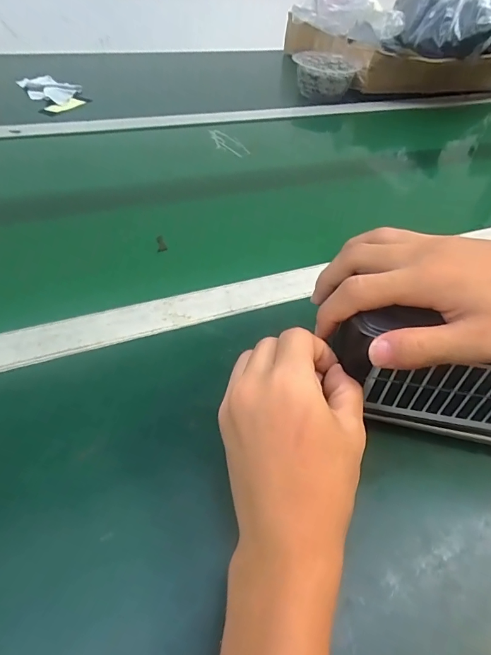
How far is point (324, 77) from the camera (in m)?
0.853
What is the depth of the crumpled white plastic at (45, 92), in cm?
73.2
